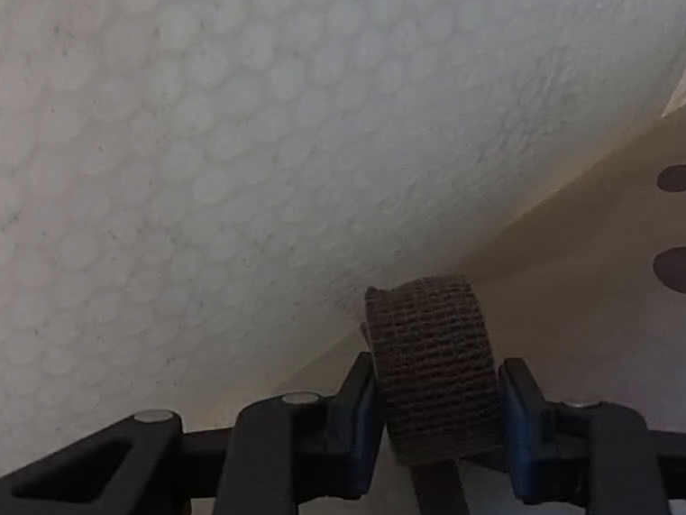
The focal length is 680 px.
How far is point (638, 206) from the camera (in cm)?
24.5
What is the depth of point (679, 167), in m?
0.263
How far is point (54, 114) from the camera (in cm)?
9.2
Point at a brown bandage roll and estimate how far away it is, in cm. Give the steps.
Location: (426, 336)
Opposite edges: (414, 281), (455, 458)
Size in the image = sqrt((455 - 414)**2 + (458 - 281)**2) = 182 px
Actual size ~ 3.9 cm
Distance from the camera = focal length * actual size / size in the image = 680 * 3.9 / 182 = 14.6 cm
